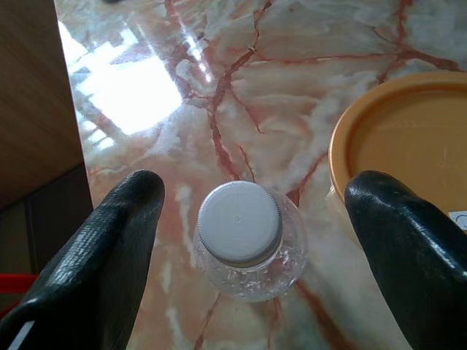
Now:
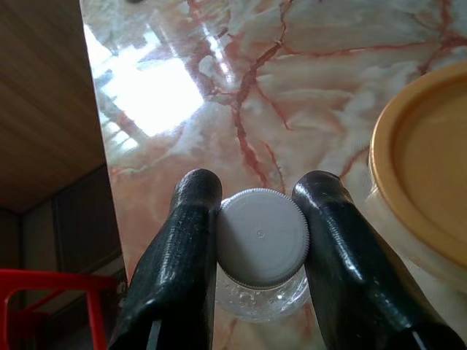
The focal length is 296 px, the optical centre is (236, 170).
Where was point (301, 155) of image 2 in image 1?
[272, 156]
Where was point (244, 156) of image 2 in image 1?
[219, 157]
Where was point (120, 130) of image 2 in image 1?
[96, 129]
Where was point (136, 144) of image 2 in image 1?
[114, 144]
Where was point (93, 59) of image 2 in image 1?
[68, 57]
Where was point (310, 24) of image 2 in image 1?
[282, 32]
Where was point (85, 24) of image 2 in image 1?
[60, 22]
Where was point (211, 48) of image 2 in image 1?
[188, 52]
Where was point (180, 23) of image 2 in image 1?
[157, 26]
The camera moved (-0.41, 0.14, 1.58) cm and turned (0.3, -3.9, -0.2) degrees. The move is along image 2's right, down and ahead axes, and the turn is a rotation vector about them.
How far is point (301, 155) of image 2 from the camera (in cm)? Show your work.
Match in image 1: (272, 156)
Lens distortion: small
Without the rotation = (272, 156) rotated by (-0.3, 3.9, 0.2) degrees = (293, 158)
Disparity in x = 293 − 301 = -8 px, too small to triangulate
Depth ≈ 23.4 cm
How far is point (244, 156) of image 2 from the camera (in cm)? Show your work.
Match in image 1: (219, 157)
Lens distortion: small
Without the rotation = (219, 157) rotated by (-0.3, 3.9, 0.2) degrees = (239, 159)
Disparity in x = 239 − 244 = -5 px, too small to triangulate
Depth ≈ 25.0 cm
